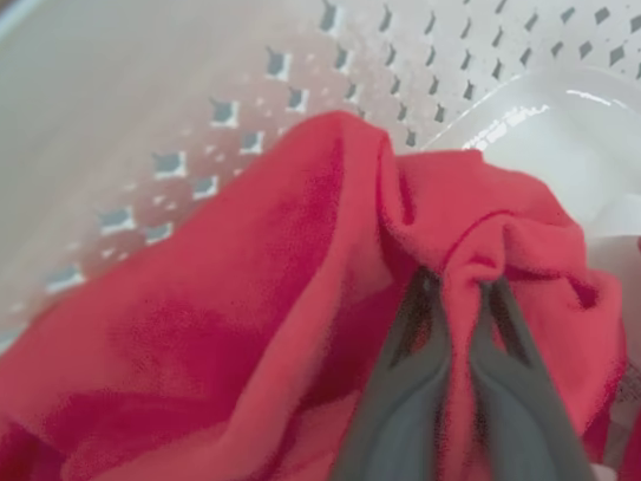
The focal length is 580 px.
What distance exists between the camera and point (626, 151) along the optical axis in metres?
0.177

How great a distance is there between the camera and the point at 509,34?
167 millimetres

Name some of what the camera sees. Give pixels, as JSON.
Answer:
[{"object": "red clothing", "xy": [211, 356]}]

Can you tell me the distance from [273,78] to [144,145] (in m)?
0.027

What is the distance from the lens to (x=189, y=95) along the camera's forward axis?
0.108 m

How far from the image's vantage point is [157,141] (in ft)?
0.370

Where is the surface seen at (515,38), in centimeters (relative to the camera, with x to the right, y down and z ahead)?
(5.9, -6.3, 17.0)

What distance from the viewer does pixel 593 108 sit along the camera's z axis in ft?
0.592

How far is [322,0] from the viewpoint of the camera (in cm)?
10.9

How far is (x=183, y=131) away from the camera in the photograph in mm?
115

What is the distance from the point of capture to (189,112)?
11.2cm

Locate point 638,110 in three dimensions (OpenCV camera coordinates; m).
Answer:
(0.104, -0.044, 0.173)
